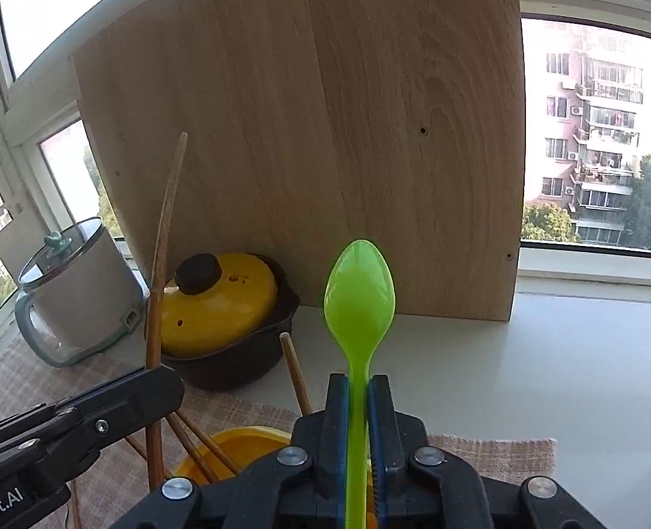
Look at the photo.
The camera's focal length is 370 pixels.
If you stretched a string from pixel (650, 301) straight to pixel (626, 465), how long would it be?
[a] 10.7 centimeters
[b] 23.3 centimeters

[b]

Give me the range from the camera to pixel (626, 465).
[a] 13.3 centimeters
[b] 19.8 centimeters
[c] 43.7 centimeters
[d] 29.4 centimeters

[b]

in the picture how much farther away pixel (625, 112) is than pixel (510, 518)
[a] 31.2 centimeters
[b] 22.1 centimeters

[b]

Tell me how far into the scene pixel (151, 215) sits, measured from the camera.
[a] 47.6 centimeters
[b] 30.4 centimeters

[a]

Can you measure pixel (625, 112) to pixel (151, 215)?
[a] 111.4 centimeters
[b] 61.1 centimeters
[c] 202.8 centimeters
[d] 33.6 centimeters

[b]

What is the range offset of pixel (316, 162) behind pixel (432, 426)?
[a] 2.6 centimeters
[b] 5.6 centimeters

[b]

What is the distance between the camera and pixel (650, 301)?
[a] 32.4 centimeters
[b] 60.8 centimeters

[a]

